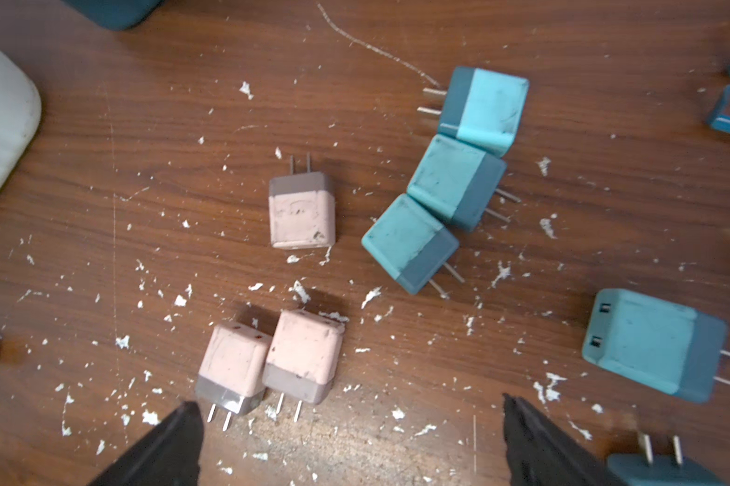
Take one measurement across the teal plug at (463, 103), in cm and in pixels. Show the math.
Actual size ≈ 6.2 cm
Opposite edges: (424, 91), (519, 120)
Size in pixels = sqrt((519 - 424)^2 + (120 - 91)^2) = 99 px
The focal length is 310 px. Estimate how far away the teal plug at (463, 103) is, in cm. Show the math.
Distance from the camera = focal length * actual size / size in pixels = 310 * 6.2 / 99 = 19.4 cm
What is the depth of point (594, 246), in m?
0.191
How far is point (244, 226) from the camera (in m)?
0.243
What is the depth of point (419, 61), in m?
0.228
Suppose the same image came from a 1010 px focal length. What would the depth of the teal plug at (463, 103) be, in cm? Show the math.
Distance from the camera = focal length * actual size / size in pixels = 1010 * 6.2 / 99 = 63.3 cm
